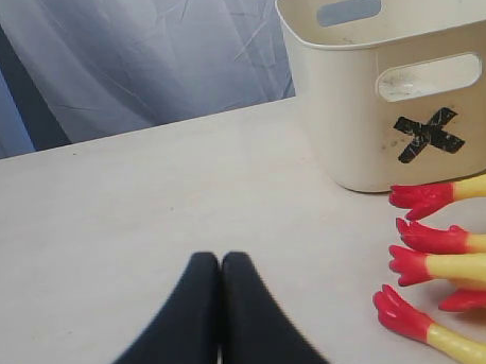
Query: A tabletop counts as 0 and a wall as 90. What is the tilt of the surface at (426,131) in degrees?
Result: 88°.
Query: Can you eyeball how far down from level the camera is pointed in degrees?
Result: 31°.
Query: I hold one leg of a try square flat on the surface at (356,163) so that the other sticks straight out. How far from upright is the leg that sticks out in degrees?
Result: 85°.
